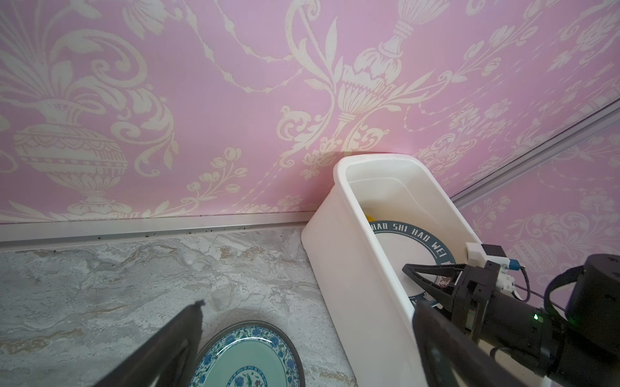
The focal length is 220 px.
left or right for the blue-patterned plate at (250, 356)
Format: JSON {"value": "left"}
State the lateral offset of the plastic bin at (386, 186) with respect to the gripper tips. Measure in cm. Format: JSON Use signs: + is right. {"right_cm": 16.3}
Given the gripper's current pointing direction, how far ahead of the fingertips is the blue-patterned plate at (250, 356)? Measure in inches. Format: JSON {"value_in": 4.1}
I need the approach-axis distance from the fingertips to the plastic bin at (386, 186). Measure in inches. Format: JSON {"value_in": 13.0}
